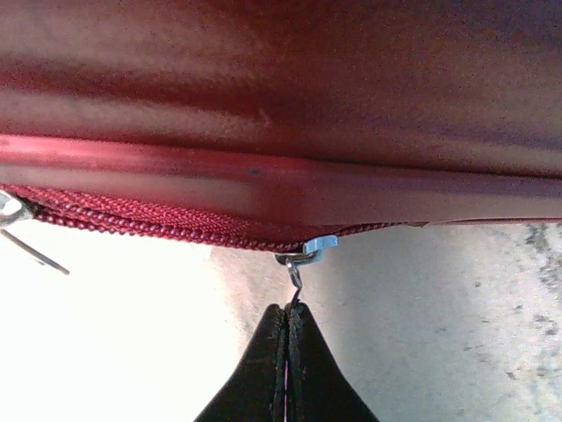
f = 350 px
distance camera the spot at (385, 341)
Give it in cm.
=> ~20.4 cm
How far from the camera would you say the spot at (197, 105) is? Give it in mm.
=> ~71 mm
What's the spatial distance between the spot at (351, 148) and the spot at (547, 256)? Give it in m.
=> ~0.250 m
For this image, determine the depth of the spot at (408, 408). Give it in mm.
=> ~200 mm
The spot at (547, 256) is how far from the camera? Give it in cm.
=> ~25.0 cm
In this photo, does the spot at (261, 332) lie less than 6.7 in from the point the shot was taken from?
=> yes
